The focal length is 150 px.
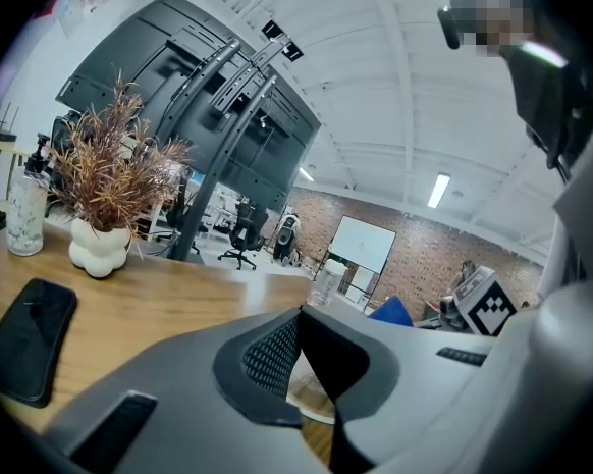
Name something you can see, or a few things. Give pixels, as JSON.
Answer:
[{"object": "plate", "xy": [313, 402]}]

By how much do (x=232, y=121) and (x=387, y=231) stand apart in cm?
300.1

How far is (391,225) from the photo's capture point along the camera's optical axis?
324.5 centimetres

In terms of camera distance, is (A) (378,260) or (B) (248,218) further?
(A) (378,260)

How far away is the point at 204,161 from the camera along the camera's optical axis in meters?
0.484

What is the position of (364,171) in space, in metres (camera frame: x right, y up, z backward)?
(1.495, 1.442, -3.078)

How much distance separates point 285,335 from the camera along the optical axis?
0.084 metres

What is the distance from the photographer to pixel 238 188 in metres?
0.625

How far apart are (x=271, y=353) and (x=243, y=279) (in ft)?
1.308

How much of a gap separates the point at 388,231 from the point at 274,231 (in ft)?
9.453

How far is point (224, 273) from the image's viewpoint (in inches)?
16.28

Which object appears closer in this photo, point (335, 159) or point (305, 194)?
point (335, 159)

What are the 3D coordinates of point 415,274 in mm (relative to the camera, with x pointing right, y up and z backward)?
(2553, -826, -2788)

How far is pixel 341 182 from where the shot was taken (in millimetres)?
3840

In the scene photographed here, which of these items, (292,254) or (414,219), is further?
(292,254)

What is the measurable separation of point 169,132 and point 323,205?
4.069 m

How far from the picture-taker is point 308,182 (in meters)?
4.467

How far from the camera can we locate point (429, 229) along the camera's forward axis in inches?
110.26
